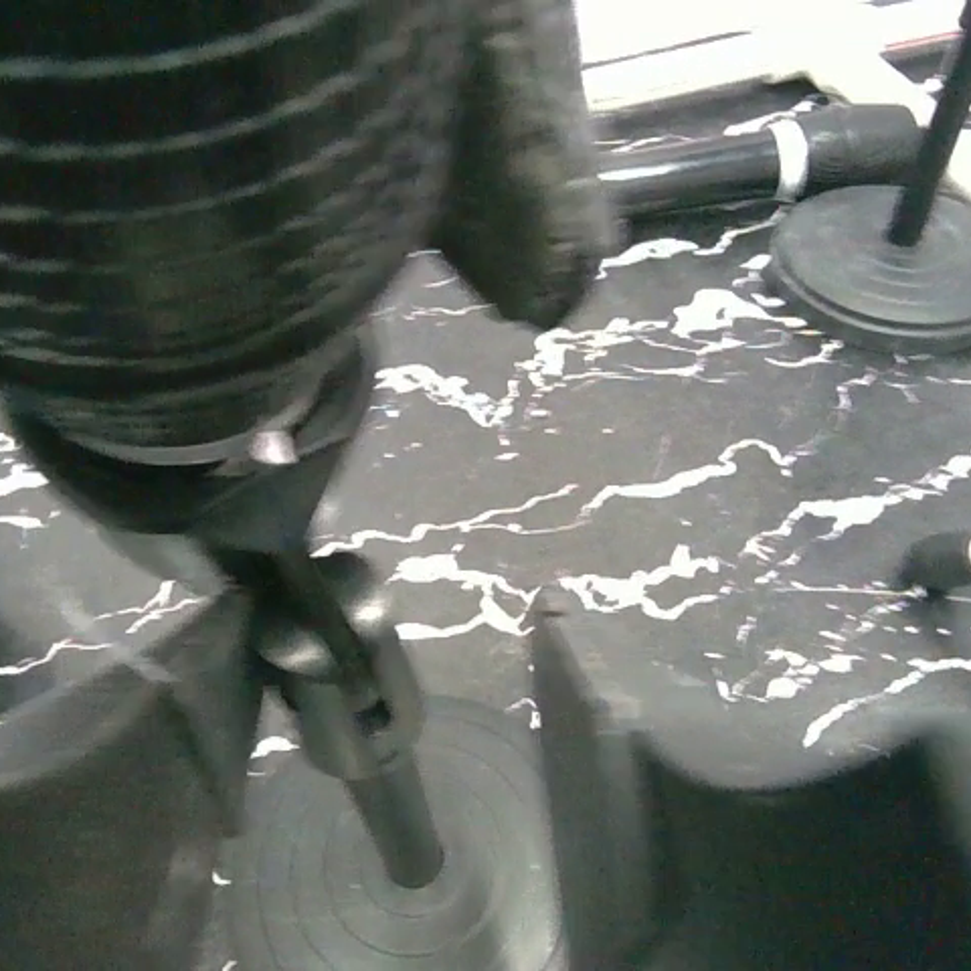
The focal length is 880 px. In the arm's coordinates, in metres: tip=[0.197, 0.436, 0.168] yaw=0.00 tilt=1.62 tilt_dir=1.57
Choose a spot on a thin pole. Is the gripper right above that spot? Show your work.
Thin pole: at (363, 729)
Spot straight below the gripper: (458, 892)
Error right in the picture: about -0.005 m
Error up in the picture: about -0.023 m, ignoring height (the point only appears above the landing spot because of the viewpoint)
Picture right, in the arm's axes = (cos(yaw), sin(yaw)) = (cos(0.00), sin(0.00)) = (1.000, 0.000)
Picture up, in the arm's axes = (-sin(yaw), cos(yaw)) = (0.000, 1.000)
Move = error right * picture right + error up * picture up = -0.005 * (1.000, 0.000) + (-0.023) * (0.000, 1.000) = (-0.005, -0.023) m
Goal = tip + move = (0.197, 0.436) + (-0.005, -0.023) = (0.192, 0.413) m
Length of the move = sqrt((-0.005)^2 + (-0.023)^2) = 0.024 m
Lined up (within 0.02 m)? 0.024 >= 0.02, so no
